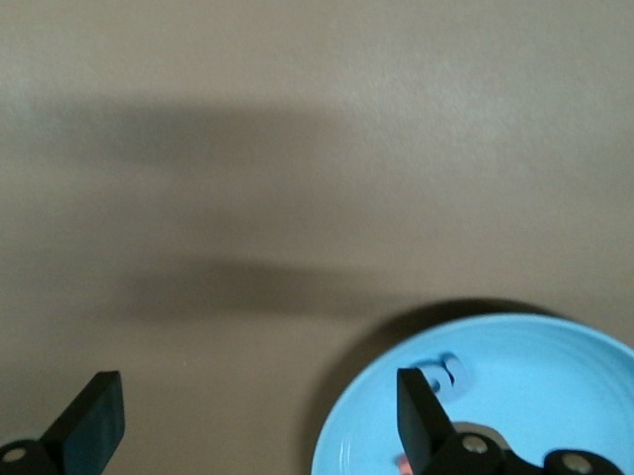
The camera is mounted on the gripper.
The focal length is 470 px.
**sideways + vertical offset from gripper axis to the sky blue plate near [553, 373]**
right: 14.9 centimeters; down: 3.7 centimeters

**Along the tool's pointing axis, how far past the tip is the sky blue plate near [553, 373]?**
7.3 centimeters

